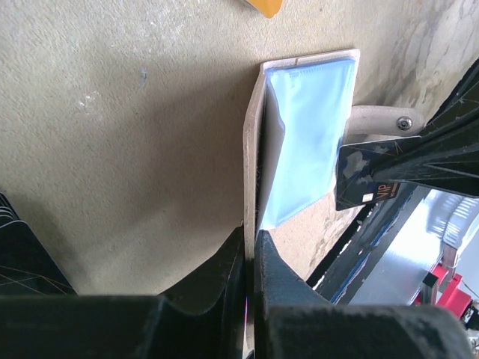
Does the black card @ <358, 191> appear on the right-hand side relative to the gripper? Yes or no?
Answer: Yes
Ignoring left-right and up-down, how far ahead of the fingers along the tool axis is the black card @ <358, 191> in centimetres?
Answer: 8.0 centimeters
